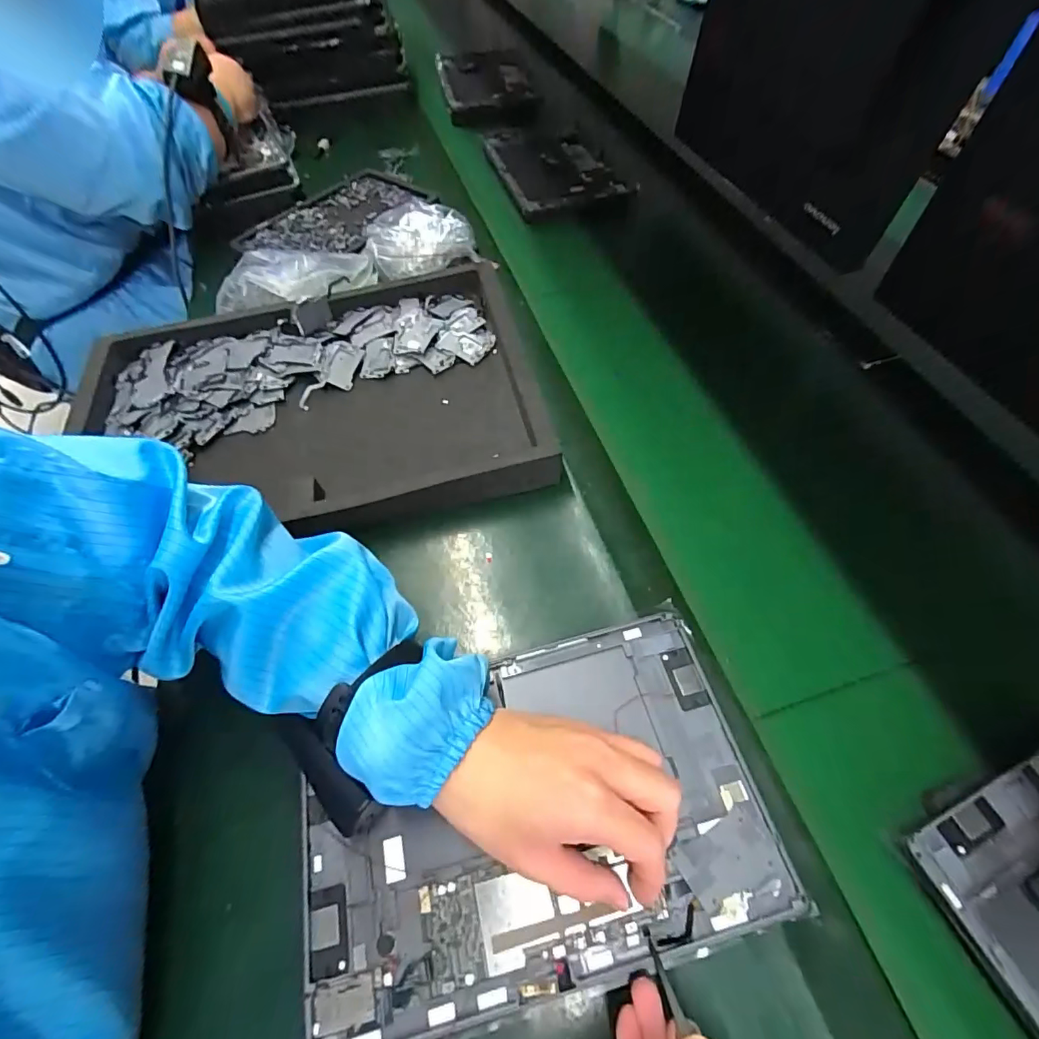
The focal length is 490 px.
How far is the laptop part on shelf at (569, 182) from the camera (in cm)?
76.0
